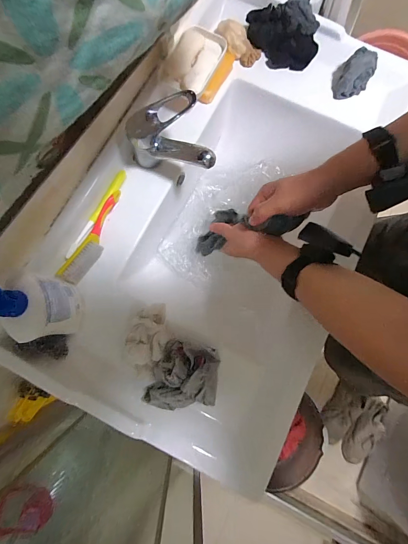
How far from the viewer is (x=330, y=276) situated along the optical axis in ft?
1.228

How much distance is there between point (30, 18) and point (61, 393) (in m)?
0.445

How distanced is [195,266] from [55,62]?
1.686ft

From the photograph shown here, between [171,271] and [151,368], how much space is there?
21.7cm

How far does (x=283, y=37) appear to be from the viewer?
20.72 inches

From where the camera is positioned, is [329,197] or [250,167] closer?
[329,197]

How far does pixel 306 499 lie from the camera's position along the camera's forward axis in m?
1.207

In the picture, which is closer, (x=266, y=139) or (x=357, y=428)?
(x=266, y=139)

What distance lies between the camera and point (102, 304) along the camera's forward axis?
1.632 feet

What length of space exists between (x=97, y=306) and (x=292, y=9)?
64.1 cm

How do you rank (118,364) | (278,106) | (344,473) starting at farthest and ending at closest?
(344,473), (278,106), (118,364)

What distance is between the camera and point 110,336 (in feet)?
1.588

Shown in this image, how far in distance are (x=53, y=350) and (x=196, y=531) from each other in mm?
674

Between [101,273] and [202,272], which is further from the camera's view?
[202,272]

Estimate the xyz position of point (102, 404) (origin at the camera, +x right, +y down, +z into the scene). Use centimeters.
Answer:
(-14.8, 19.0, 43.1)

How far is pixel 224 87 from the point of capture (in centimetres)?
56.6

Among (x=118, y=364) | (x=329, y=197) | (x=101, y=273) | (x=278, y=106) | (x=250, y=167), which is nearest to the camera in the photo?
(x=329, y=197)

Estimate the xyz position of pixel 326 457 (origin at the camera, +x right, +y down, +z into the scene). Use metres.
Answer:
(0.538, 0.810, 1.349)

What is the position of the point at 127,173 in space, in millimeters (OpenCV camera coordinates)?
(-140, -180, 512)

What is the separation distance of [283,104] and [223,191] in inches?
8.45

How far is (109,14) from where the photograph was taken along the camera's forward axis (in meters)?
0.104

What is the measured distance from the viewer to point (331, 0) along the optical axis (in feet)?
2.395

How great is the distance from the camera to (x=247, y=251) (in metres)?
0.483
